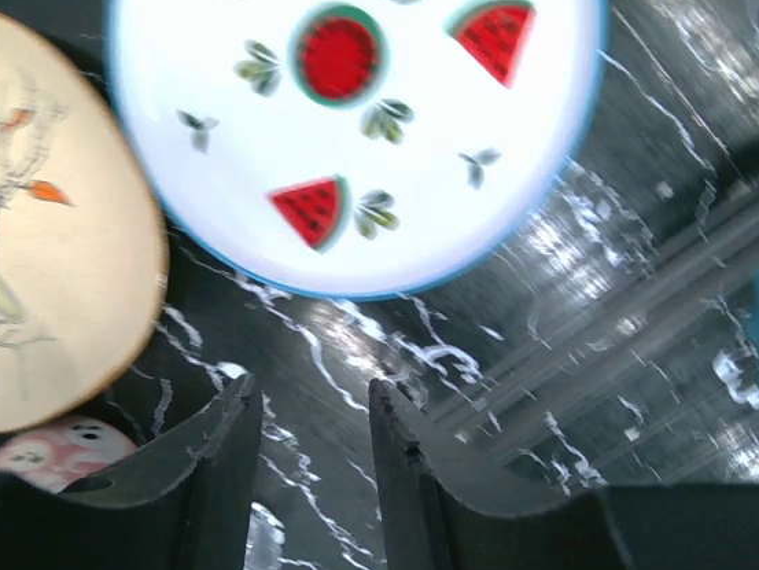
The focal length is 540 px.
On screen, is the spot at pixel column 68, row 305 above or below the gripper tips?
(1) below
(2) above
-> 2
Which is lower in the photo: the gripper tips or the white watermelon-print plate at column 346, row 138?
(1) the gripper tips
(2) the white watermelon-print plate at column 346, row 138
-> 1
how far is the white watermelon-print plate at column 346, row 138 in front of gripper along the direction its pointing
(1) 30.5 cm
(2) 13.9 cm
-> 2
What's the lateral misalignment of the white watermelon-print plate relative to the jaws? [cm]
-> Right 1.2 cm
